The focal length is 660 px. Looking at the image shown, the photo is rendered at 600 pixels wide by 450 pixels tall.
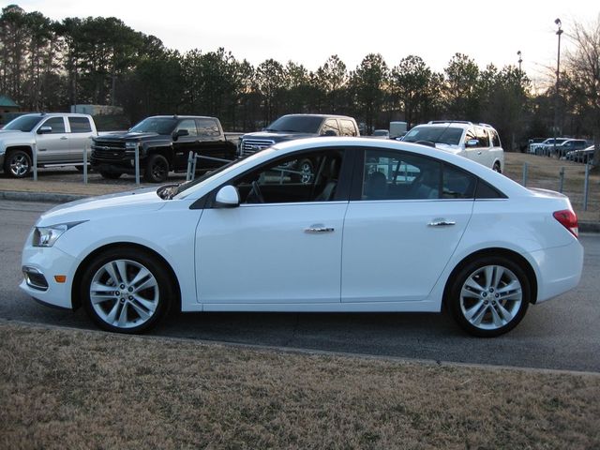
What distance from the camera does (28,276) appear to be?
5324mm

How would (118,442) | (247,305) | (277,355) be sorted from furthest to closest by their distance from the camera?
(247,305) → (277,355) → (118,442)

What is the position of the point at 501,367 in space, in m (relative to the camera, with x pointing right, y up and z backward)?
(1.33, -0.95, -4.36)

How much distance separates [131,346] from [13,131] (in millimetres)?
15789

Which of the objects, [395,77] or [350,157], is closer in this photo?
[350,157]

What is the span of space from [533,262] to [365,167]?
1580 mm

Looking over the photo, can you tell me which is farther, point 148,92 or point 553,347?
point 148,92

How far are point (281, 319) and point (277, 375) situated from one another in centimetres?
192

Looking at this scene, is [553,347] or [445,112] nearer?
[553,347]

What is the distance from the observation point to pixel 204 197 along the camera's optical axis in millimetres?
5168

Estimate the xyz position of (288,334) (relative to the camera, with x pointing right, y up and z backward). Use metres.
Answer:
(-0.10, -0.91, -5.48)

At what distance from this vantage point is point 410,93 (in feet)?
229

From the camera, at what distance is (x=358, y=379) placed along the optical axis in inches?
156

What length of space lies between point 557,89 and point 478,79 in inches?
1692

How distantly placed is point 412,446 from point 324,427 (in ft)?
1.47

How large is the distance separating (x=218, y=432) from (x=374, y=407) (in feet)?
2.86

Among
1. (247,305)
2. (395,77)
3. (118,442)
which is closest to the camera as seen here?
(118,442)

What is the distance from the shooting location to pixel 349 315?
19.8ft

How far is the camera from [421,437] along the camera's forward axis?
3242mm

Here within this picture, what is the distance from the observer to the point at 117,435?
10.3 ft

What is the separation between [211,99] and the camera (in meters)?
70.2

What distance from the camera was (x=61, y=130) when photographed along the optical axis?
754 inches

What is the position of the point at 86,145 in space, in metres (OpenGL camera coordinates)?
(-6.31, 2.34, -19.45)
